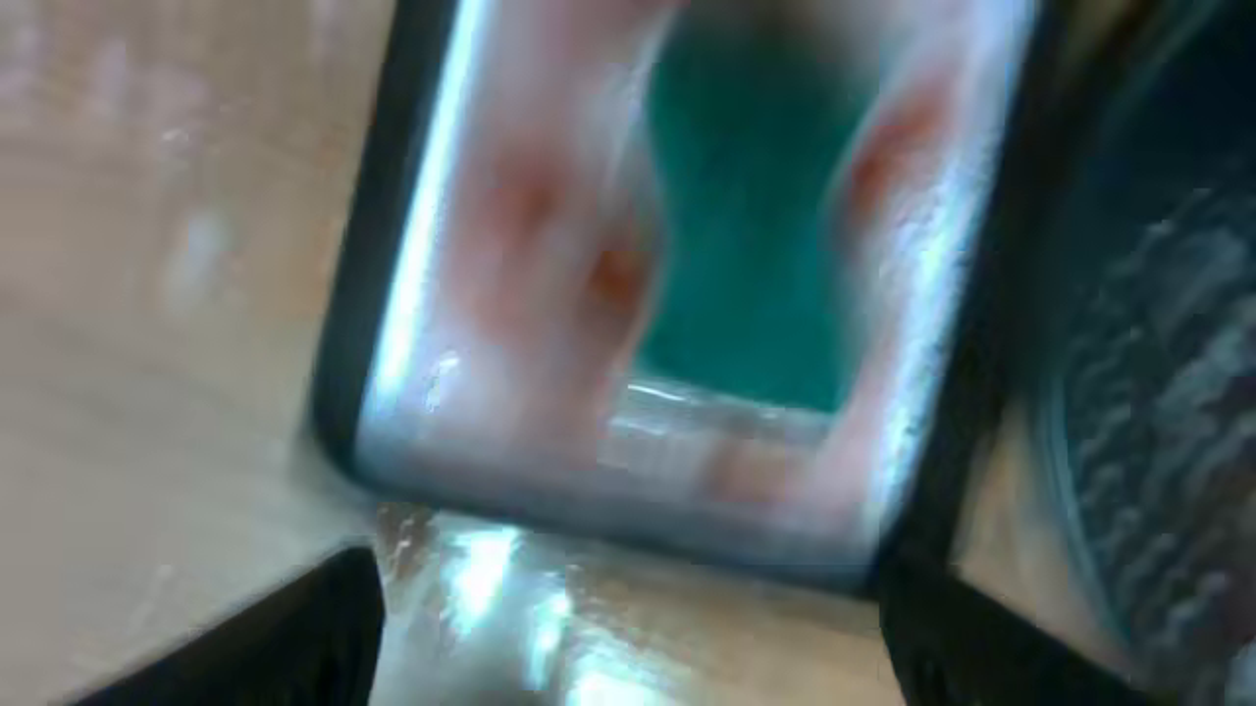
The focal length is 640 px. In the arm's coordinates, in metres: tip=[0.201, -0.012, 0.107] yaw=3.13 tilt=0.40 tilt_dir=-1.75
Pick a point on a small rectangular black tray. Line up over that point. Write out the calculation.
Small rectangular black tray: pixel (383, 255)
Where the gripper would land: (605, 437)
Error right in the picture: about -0.067 m
Error up in the picture: about 0.057 m
Picture right, in the arm's axes = (cos(yaw), sin(yaw)) = (cos(3.13), sin(3.13)) = (-1.000, 0.012)
Picture up, in the arm's axes = (-sin(yaw), cos(yaw)) = (-0.012, -1.000)
Move = error right * picture right + error up * picture up = -0.067 * (-1.000, 0.012) + 0.057 * (-0.012, -1.000) = (0.066, -0.058) m
Goal = tip + move = (0.201, -0.012) + (0.066, -0.058) = (0.267, -0.070) m
Distance to move = sqrt(0.066^2 + (-0.058)^2) = 0.088 m
Lined up already (within 0.02 m)? 0.088 >= 0.02, so no
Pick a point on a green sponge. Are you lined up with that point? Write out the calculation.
Green sponge: pixel (756, 216)
Where the gripper would land: (605, 437)
Error right in the picture: about 0.048 m
Error up in the picture: about 0.072 m
Picture right, in the arm's axes = (cos(yaw), sin(yaw)) = (cos(3.13), sin(3.13)) = (-1.000, 0.012)
Picture up, in the arm's axes = (-sin(yaw), cos(yaw)) = (-0.012, -1.000)
Move = error right * picture right + error up * picture up = 0.048 * (-1.000, 0.012) + 0.072 * (-0.012, -1.000) = (-0.049, -0.071) m
Goal = tip + move = (0.201, -0.012) + (-0.049, -0.071) = (0.152, -0.083) m
Distance to move = sqrt((-0.049)^2 + (-0.071)^2) = 0.086 m
Lined up (within 0.02 m)? 0.086 >= 0.02, so no
